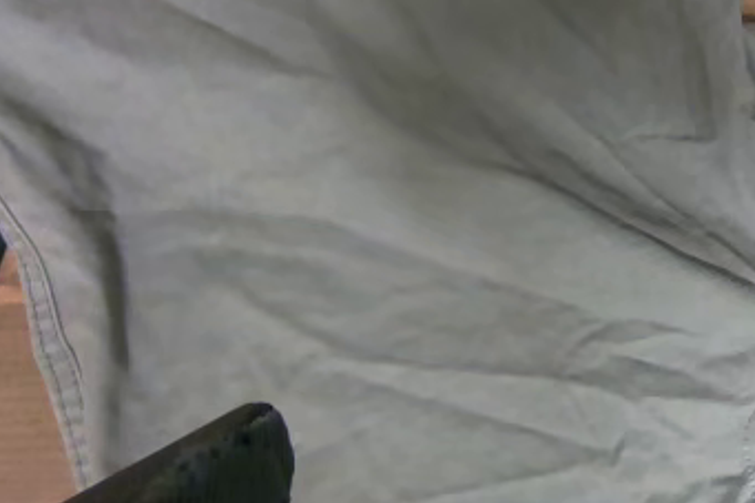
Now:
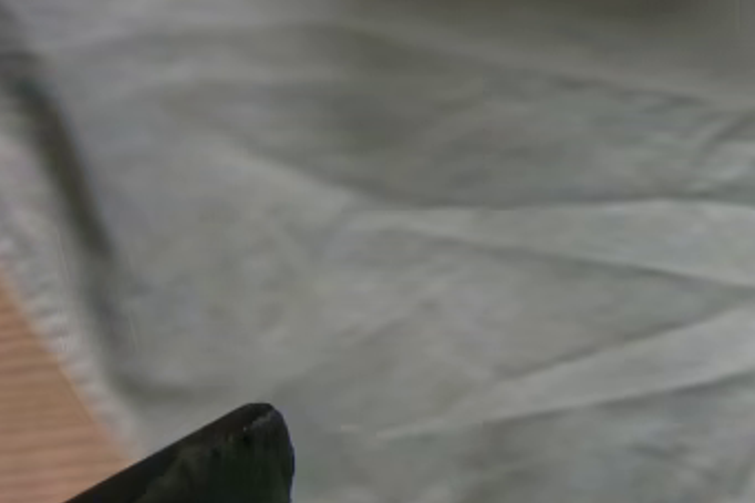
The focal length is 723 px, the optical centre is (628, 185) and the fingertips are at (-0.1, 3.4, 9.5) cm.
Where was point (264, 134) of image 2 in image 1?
[264, 292]
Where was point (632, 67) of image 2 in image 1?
[536, 280]
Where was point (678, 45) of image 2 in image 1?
[568, 270]
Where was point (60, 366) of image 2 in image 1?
[68, 448]
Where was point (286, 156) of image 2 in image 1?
[278, 309]
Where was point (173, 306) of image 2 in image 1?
[163, 413]
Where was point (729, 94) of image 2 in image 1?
[600, 308]
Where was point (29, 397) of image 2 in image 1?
[42, 471]
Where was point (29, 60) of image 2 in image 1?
[112, 219]
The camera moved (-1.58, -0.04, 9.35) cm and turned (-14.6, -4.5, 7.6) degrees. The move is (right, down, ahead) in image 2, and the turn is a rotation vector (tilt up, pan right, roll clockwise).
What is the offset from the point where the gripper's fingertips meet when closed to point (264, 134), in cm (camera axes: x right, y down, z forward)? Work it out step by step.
In image 1: (264, 292)
Lens distortion: small
Without the rotation = (264, 292) rotated by (14.6, 4.5, -7.6) degrees = (341, 148)
Shift in x = 341 - 264 = 77 px
Pixels from centre = 341 - 628 = -287 px
Depth = (focal length * move right - pixels from centre * move ahead) / shift = (723 * (-1.58) - (-287) * 9.35) / 77 = (-1142.34 - (-2683.45)) / 77 = 1541.11 / 77 = 20.0 cm
Right of the camera = (x - centre x) * depth / focal length = (264 - 628) * 20.0 / 723 = -10.1 cm
Down from the camera = (y - centre y) * depth / focal length = (134 - 185) * 20.0 / 723 = -1.4 cm
From the fingertips = (right, down, depth) - fingertips = (-10.1, -1.4, 20.0) - (-0.1, 3.4, 9.5) = (-10.0, -4.8, 10.5) cm
Between the fingers? no
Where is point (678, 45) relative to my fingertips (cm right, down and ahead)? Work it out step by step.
In image 1: (568, 270)
Lens distortion: small
Without the rotation = (568, 270) rotated by (14.6, 4.5, -7.6) degrees = (624, 89)
Shift in x = 624 - 678 = -54 px
Pixels from centre = 624 - 628 = -4 px
Depth = (focal length * move right - pixels from centre * move ahead) / shift = (723 * (-1.58) - (-4) * 9.35) / (-54) = (-1142.34 - (-37.4)) / (-54) = -1104.94 / (-54) = 20.5 cm
Right of the camera = (x - centre x) * depth / focal length = (678 - 628) * 20.5 / 723 = 1.4 cm
Down from the camera = (y - centre y) * depth / focal length = (45 - 185) * 20.5 / 723 = -4.0 cm
From the fingertips = (right, down, depth) - fingertips = (1.4, -4.0, 20.5) - (-0.1, 3.4, 9.5) = (1.5, -7.4, 11.0) cm
Between the fingers? no
